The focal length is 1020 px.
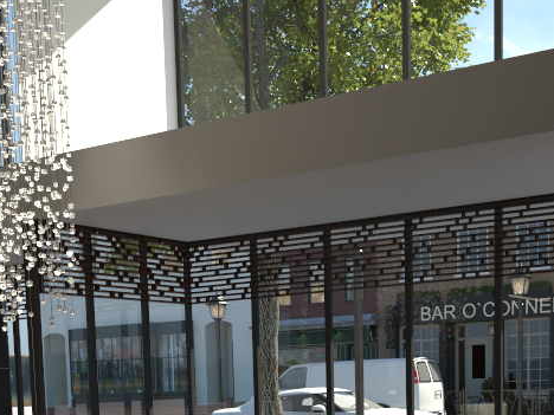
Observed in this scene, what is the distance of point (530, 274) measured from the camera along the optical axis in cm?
927

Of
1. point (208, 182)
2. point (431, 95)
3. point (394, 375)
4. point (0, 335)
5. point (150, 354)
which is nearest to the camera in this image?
point (431, 95)

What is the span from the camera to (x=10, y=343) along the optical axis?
8.98 m

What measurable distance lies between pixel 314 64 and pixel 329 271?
1.98 m

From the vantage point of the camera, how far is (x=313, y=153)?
7.89 m

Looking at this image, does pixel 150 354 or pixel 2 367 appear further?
pixel 150 354

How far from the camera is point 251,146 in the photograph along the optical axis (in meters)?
8.18

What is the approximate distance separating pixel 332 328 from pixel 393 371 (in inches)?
31.5

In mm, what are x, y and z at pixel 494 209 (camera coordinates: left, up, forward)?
(-1921, -43, 9511)

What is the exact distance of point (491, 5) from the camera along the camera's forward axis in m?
9.84

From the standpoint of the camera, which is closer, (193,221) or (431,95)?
(431,95)

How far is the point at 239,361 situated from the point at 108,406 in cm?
156

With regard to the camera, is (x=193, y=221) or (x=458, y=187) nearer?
(x=458, y=187)

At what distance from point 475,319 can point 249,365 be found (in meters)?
2.50

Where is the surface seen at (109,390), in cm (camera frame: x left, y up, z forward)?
(165, -175, 999)

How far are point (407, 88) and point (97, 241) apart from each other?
12.7 ft

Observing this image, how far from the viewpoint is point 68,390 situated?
9501 millimetres

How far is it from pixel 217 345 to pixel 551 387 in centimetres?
362

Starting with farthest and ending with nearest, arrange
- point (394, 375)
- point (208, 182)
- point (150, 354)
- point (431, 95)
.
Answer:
point (150, 354) → point (394, 375) → point (208, 182) → point (431, 95)

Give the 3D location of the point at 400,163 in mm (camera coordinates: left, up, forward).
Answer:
(-881, 286, 7746)

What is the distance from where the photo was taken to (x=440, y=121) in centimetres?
738

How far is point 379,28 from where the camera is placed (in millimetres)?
10402

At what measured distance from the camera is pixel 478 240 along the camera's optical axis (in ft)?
31.1
